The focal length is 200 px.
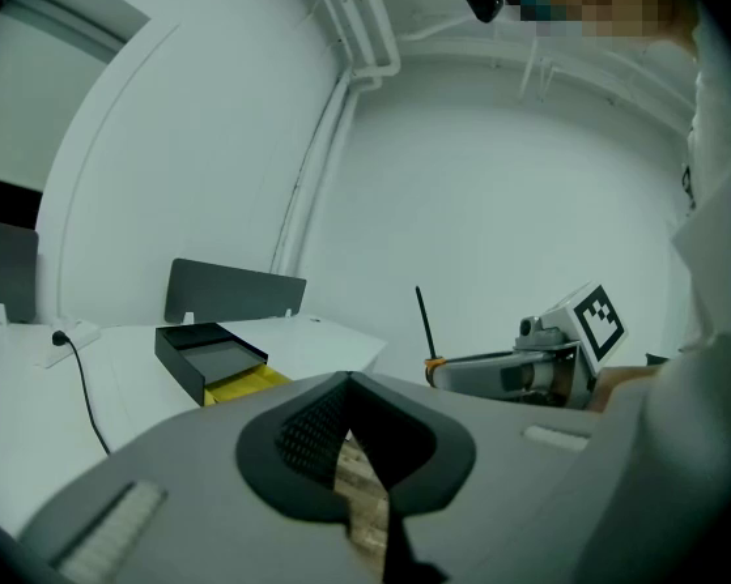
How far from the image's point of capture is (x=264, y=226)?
95.5 centimetres

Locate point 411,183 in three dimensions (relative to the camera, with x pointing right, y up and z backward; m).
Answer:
(0.336, 0.761, -1.267)

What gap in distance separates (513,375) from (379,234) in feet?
4.169

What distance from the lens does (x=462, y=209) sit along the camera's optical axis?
1.193 metres

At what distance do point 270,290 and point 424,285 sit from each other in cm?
92.6

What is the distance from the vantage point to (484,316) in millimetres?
1165

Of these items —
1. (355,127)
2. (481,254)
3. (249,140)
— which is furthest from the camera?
(355,127)

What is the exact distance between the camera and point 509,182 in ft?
3.627

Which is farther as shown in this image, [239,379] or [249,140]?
[249,140]

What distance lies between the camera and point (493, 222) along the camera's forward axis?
114.5 centimetres

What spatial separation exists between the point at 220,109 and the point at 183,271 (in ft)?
2.290

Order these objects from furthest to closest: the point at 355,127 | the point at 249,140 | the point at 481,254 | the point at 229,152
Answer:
1. the point at 355,127
2. the point at 481,254
3. the point at 249,140
4. the point at 229,152

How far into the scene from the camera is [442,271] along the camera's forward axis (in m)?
1.228

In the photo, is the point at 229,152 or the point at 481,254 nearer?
the point at 229,152

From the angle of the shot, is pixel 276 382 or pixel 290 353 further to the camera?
pixel 290 353

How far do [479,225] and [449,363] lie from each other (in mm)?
1311

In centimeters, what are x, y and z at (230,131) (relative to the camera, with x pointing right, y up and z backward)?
(-58.0, 70.0, -58.3)

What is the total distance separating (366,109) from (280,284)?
170.6 cm

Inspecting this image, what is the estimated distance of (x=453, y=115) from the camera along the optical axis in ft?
3.872

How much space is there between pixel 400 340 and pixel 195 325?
1.119 m

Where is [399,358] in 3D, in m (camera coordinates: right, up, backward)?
(0.227, -0.443, -1.287)

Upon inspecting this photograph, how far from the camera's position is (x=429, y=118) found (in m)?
1.226

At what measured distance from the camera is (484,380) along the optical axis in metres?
0.143
